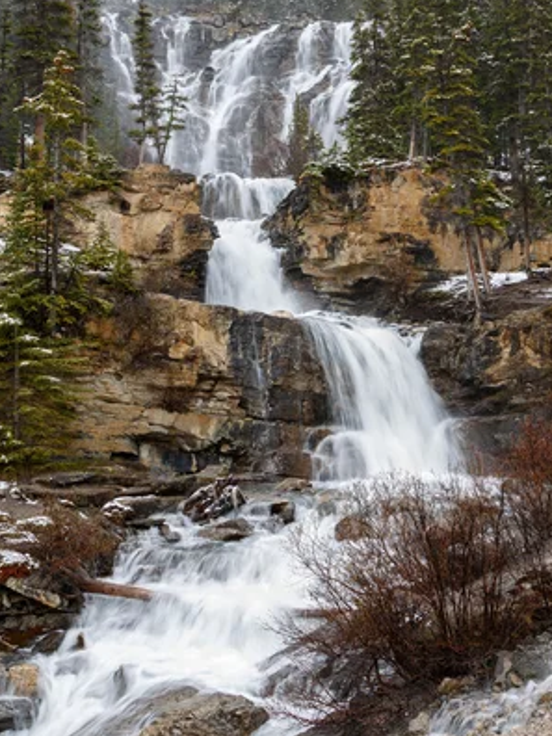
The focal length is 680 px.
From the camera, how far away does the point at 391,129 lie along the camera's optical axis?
115 feet

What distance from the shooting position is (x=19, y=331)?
18564 mm

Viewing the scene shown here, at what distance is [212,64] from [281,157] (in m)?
27.1

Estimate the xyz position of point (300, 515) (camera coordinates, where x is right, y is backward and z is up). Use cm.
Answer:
(59, -1655, -352)

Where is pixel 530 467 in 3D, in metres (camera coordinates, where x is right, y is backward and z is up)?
(4.24, -11.33, -1.64)

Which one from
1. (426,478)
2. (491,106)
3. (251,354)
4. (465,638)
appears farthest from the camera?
(491,106)

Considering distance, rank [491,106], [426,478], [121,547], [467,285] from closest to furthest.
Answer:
1. [121,547]
2. [426,478]
3. [467,285]
4. [491,106]

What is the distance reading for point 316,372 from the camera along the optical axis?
2379 cm

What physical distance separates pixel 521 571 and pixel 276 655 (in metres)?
4.03

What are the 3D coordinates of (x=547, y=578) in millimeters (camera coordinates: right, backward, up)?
(3493, -8852, -2698)

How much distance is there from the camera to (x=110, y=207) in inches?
1099

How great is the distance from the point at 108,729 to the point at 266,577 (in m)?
4.40

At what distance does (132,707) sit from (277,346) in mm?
14711

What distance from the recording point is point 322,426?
76.3 feet

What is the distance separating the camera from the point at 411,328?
28.2 m

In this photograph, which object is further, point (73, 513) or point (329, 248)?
point (329, 248)

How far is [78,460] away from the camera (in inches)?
789

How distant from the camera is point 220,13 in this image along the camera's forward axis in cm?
7506

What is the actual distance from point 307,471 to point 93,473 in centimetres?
676

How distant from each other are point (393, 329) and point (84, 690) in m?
19.9

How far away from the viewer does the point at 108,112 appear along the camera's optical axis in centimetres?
5505

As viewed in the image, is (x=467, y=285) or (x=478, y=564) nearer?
(x=478, y=564)

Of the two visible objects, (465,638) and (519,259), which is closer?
(465,638)
